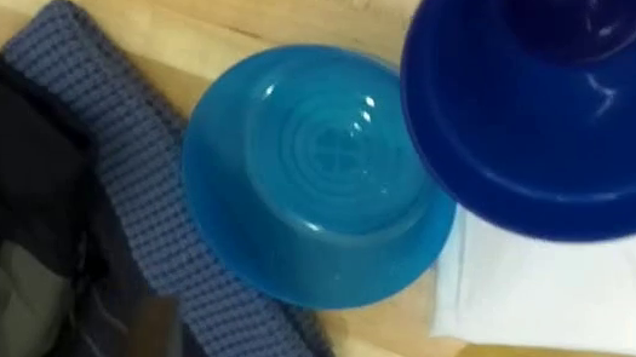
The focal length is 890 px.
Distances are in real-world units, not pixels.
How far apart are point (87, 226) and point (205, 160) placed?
6.8 centimetres

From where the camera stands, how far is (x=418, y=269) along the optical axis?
0.376 m

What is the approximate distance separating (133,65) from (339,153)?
107 millimetres

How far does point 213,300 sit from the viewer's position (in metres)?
0.413

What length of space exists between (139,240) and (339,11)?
0.139 m

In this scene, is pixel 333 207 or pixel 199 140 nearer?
pixel 199 140

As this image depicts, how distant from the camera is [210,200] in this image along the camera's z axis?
0.402m

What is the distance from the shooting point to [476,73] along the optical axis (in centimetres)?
28.6

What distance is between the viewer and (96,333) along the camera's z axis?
45.2cm

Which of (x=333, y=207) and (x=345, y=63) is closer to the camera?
(x=345, y=63)

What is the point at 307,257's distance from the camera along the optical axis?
0.416m

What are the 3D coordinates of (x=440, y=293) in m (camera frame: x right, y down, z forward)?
(0.056, 0.054, 0.413)

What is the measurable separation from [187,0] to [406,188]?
0.131 m

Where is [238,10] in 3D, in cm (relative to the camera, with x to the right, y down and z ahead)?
(-3.6, -7.5, 40.1)

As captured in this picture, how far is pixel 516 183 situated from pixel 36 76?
0.239 meters

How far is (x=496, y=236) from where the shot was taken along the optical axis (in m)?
0.400

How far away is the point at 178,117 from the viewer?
1.374 ft

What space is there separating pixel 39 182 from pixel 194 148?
71 millimetres

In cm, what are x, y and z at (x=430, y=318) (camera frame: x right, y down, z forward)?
(5.4, 6.9, 43.2)

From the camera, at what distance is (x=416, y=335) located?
1.437 feet
